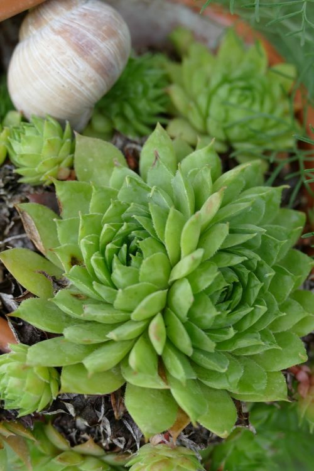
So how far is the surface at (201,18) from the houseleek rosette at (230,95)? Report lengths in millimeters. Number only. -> 42
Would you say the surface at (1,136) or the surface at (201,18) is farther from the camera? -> surface at (201,18)
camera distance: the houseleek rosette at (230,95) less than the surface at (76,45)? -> no
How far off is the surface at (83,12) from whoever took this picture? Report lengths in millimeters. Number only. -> 202
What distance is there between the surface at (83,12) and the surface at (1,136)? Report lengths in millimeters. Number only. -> 42
